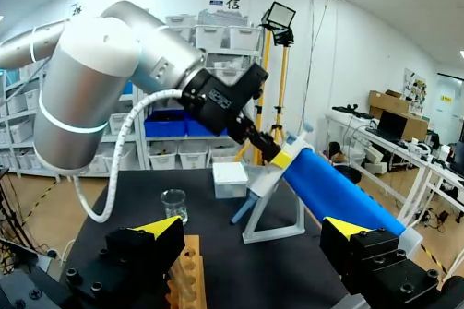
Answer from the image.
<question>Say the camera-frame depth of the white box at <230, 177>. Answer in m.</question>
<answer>It's roughly 0.609 m from the lens.</answer>
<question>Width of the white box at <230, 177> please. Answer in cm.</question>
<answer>10.3 cm, roughly.</answer>
